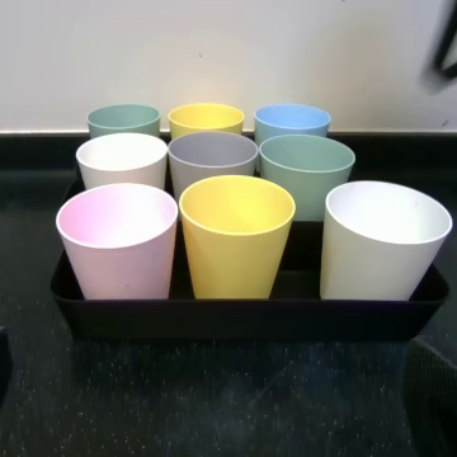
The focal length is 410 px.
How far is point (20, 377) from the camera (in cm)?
26.2
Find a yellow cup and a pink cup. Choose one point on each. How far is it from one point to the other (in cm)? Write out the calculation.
Yellow cup: at (236, 208), depth ≈ 29.5 cm
Pink cup: at (114, 221), depth ≈ 28.9 cm
Difference across the image ≈ 8.7 cm
Depth difference = 29.5 - 28.9 = 0.6 cm
Total distance = sqrt(difference across the image^2 + depth difference^2) = sqrt(8.7^2 + 0.6^2) = 8.7 cm
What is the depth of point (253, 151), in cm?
34.3
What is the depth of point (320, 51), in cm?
42.6
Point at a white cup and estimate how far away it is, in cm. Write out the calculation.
Position in the image: (389, 226)
Edge pixels: (382, 300), (390, 183)
Size in pixels = sqrt((390 - 382)^2 + (300 - 183)^2) = 117 px
Physical size ≈ 8.0 cm
Depth = focal length * physical size / size in pixels = 410 * 8.0 / 117 = 28.0 cm
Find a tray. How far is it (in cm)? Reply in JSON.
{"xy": [287, 317], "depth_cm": 26.6}
